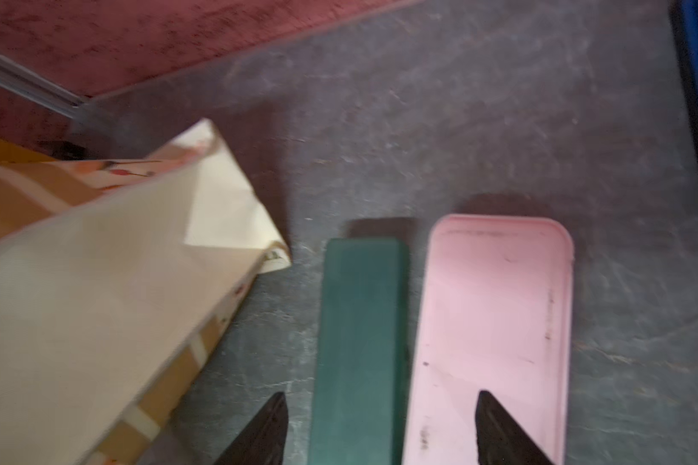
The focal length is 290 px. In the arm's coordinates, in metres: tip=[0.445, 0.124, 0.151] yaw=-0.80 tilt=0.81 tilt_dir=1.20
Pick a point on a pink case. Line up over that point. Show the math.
Pink case: pixel (496, 300)
Spot straight below the gripper: (443, 372)
Offset right in the image ≈ 0.037 m
Offset up in the image ≈ 0.044 m
Image right, in the arm's axes = (cos(yaw), sin(yaw)) = (cos(-0.80), sin(-0.80)) = (0.697, -0.717)
Image up, in the arm's axes = (-sin(yaw), cos(yaw)) = (0.717, 0.697)
Move = offset right × image right + offset up × image up = 0.037 × (0.697, -0.717) + 0.044 × (0.717, 0.697) = (0.057, 0.004) m
Target = tip + move = (0.445, 0.124) + (0.057, 0.004) = (0.502, 0.128) m
Length of the move = √(0.057² + 0.004²) = 0.057 m
Already lined up (within 0.02 m)? 0.057 ≥ 0.02, so no
